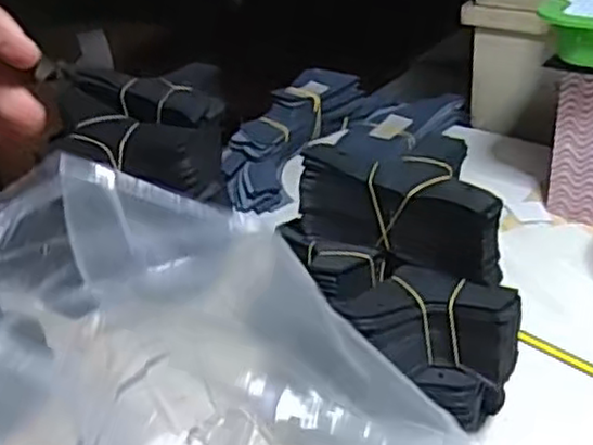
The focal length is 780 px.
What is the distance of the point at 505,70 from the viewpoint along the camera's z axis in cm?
89.7

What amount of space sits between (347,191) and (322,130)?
1.290ft

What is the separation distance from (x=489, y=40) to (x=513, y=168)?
0.17 m

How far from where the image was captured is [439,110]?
91.2cm

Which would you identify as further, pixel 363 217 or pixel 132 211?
pixel 363 217

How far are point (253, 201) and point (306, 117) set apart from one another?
13.6cm

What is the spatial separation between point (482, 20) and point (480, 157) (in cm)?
16.6

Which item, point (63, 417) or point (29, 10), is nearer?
point (63, 417)

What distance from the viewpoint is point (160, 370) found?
346mm

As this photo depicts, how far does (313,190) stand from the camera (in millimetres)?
504

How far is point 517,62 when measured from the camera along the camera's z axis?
0.89 meters

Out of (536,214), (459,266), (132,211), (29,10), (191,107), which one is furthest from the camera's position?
(29,10)

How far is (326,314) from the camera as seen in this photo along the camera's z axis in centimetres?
30.8

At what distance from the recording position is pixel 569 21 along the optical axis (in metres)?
0.60

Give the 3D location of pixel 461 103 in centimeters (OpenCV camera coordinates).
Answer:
(20.0, -14.4, 94.6)

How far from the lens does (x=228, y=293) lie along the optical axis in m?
0.29

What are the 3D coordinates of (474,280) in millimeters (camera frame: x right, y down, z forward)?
(106, 35, 465)

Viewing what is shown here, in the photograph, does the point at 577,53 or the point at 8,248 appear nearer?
the point at 8,248

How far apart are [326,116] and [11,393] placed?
2.143 feet

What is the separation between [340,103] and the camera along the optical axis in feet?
2.89

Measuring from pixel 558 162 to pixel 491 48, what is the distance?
0.786 ft

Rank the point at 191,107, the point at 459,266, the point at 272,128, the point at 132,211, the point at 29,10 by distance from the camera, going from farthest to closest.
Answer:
the point at 29,10 > the point at 272,128 > the point at 191,107 > the point at 459,266 > the point at 132,211

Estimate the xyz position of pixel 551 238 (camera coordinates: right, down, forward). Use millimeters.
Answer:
(223, 14, 686)
